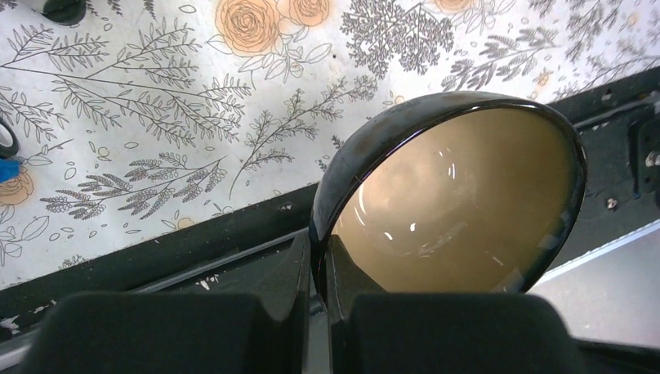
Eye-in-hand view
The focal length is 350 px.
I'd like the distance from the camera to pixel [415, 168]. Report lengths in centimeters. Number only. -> 19
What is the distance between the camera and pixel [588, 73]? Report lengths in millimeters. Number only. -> 296
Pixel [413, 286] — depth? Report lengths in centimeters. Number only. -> 19
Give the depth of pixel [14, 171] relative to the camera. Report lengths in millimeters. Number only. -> 192
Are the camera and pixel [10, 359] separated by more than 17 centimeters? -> Yes.
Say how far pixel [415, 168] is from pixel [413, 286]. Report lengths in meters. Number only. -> 0.06
